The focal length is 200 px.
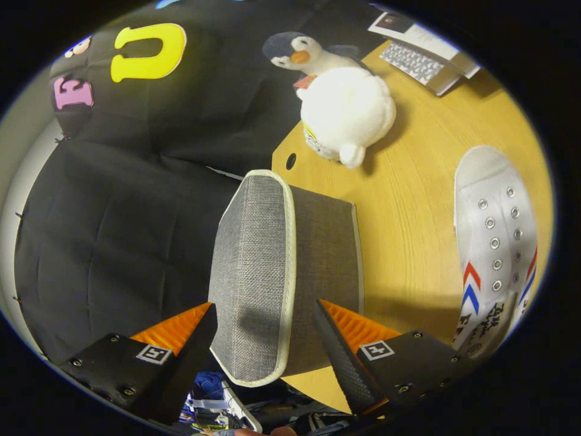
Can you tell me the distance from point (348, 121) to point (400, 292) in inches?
10.15

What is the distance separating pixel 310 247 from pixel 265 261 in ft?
0.214

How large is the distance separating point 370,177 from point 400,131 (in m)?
0.103

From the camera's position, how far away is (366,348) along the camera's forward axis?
0.070 metres

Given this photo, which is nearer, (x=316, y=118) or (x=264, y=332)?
(x=264, y=332)

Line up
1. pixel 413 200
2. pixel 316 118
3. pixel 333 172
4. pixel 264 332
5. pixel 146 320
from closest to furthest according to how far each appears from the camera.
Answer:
pixel 264 332 → pixel 413 200 → pixel 316 118 → pixel 333 172 → pixel 146 320

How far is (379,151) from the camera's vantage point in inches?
11.17

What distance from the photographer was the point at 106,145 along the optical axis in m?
0.700

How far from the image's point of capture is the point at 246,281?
0.172m

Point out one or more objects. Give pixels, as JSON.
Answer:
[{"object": "white canvas shoe", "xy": [495, 242]}]

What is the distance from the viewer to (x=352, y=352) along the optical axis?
7.4 centimetres

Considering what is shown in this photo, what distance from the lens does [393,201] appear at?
0.250 m

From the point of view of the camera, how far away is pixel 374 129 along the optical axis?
22.6 cm

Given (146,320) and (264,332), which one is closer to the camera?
(264,332)

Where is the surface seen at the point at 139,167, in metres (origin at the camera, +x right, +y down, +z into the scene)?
(-0.799, -0.330, 0.813)

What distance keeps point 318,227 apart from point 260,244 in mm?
88

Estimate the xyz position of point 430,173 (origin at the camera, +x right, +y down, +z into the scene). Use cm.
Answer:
(17.7, -6.5, 19.8)

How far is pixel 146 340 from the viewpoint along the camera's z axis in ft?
0.215
